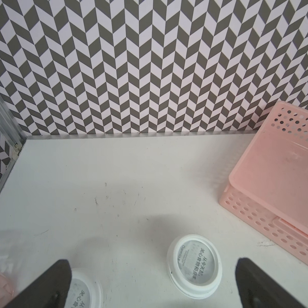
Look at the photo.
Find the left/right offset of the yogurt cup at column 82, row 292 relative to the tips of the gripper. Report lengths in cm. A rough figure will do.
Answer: Left: 7 cm
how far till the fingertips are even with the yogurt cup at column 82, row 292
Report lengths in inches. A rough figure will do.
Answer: 2 in
